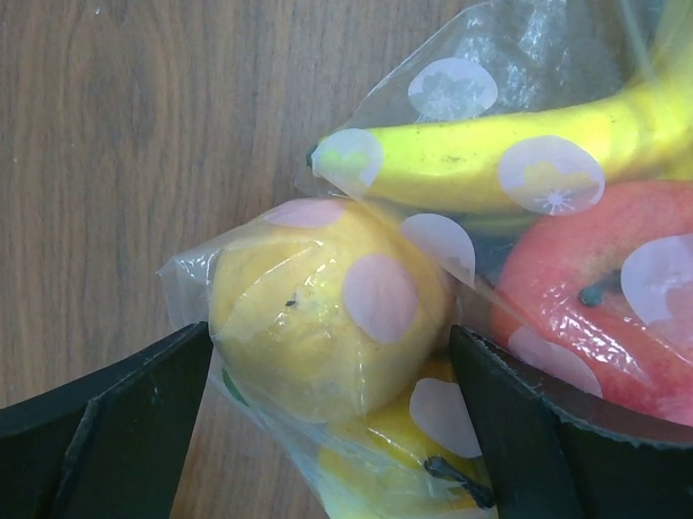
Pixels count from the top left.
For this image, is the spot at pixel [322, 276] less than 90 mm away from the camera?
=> No
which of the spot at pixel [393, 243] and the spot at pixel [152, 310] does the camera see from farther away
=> The spot at pixel [152, 310]
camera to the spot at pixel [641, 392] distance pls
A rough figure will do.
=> 99 mm
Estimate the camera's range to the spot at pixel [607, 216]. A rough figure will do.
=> 111 mm
